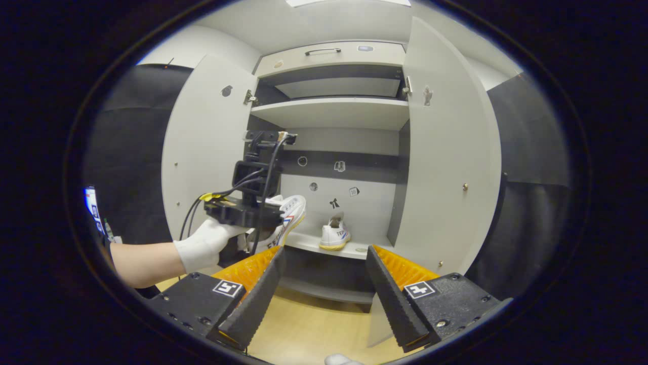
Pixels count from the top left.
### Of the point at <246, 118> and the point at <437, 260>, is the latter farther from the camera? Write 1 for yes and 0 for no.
0

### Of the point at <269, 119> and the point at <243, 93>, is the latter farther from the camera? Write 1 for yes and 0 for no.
0

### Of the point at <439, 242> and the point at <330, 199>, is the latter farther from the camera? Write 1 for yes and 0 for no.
1

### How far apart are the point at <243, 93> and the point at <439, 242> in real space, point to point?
about 61.5 cm

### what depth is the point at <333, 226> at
about 43.6 cm

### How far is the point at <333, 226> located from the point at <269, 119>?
about 48.6 cm

